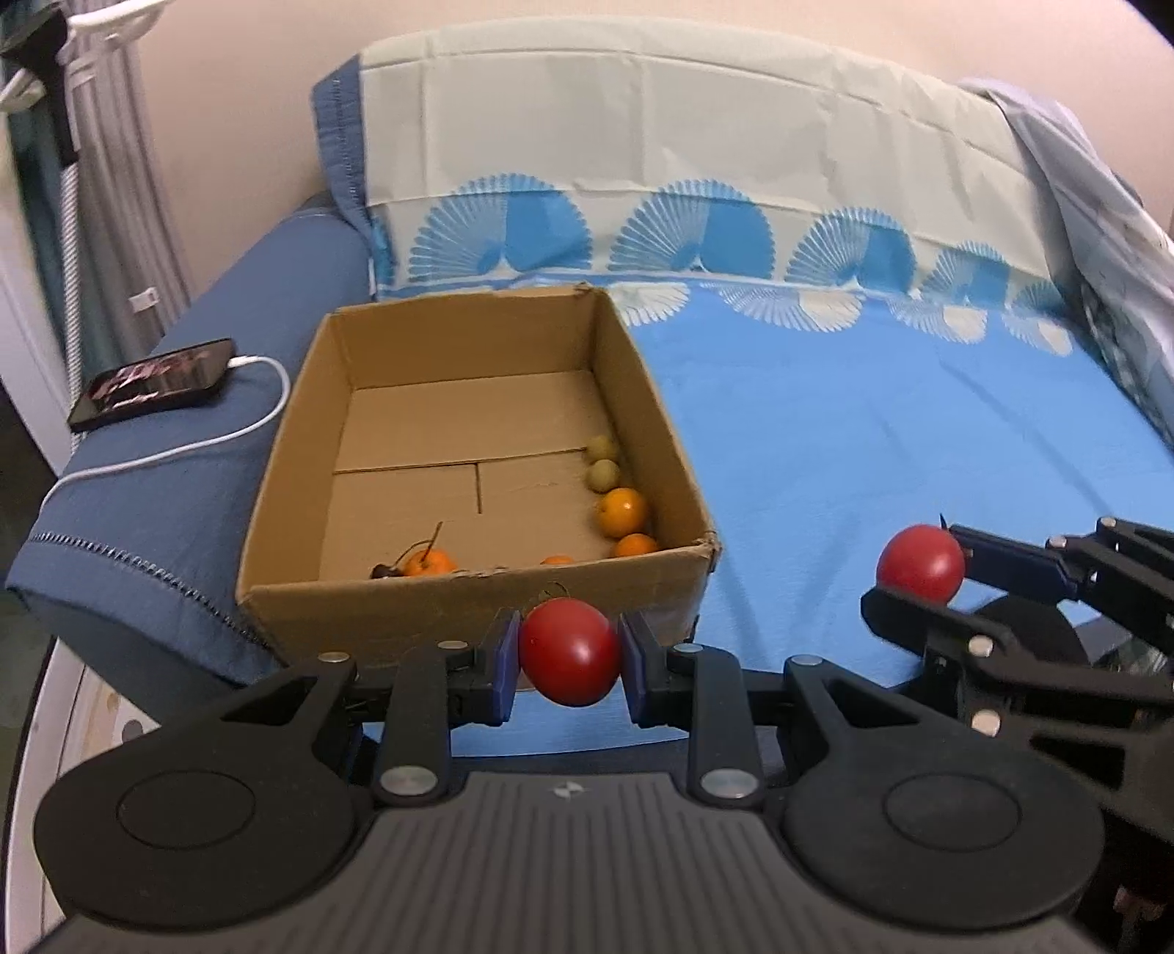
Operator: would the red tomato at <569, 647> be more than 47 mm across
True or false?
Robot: False
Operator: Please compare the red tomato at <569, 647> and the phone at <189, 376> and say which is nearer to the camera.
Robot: the red tomato
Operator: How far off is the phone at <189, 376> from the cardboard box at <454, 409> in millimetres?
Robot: Somewhere around 269 mm.
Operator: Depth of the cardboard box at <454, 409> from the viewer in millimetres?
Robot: Somewhere near 544 mm.
